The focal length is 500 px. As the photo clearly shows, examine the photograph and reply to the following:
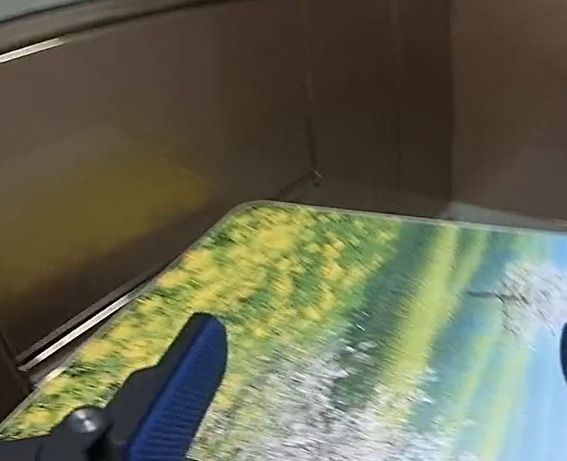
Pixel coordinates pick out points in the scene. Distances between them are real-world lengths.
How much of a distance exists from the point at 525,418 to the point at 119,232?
46.8 cm

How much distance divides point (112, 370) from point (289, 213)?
31.4cm

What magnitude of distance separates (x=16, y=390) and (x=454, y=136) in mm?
1186

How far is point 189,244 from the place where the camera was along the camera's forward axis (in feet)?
2.197

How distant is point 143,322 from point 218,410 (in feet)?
0.496

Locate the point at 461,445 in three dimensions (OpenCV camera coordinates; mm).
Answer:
(117, 155, 312)

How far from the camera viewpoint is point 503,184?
4.091 ft

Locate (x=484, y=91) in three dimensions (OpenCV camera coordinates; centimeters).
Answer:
(50.5, -35.4, 116.2)

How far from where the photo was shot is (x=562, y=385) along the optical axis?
1.090 feet

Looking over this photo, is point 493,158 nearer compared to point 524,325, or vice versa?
point 524,325

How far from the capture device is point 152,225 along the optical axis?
0.612 meters

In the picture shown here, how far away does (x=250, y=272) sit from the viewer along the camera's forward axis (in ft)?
1.803

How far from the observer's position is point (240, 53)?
25.59 inches

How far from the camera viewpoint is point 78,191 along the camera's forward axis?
519 millimetres

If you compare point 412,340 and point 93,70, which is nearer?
point 412,340

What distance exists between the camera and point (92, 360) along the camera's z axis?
0.452 metres

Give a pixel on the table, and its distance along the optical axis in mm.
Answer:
(370, 447), 328 mm

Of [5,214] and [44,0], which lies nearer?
[44,0]
